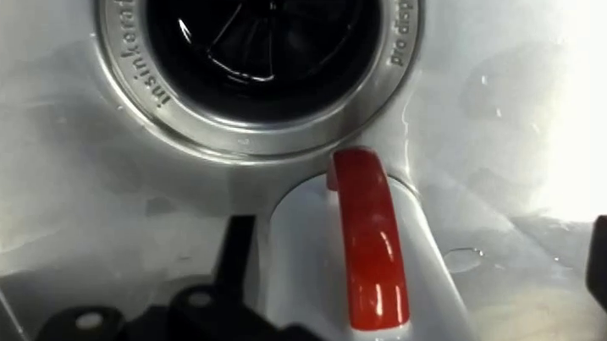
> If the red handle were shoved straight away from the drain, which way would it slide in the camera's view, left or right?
right
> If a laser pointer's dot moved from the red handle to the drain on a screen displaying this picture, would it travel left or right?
left
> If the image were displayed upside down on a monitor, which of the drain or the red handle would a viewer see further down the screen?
the drain
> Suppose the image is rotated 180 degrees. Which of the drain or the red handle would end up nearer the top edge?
the red handle
